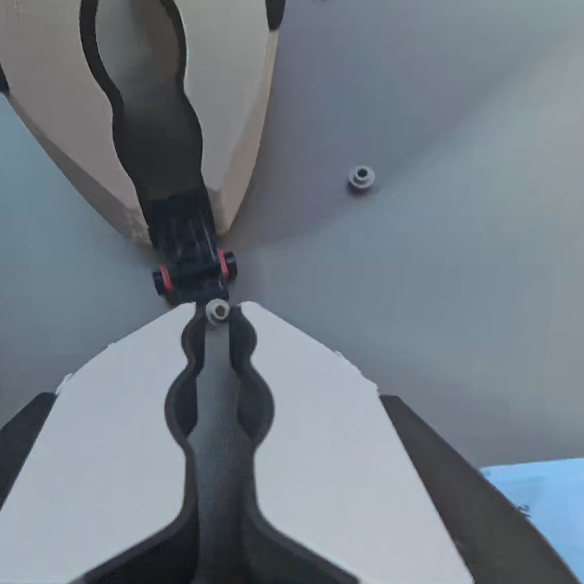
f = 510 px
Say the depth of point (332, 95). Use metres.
about 0.188 m
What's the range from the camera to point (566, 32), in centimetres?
about 19.6 cm
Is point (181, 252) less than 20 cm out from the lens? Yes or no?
yes
